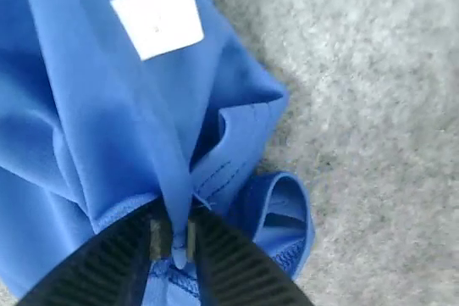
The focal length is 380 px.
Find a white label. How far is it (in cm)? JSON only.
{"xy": [157, 16], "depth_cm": 11.8}
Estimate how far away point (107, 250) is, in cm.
10.1
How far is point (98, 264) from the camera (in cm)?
9.6
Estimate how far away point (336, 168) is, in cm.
14.9
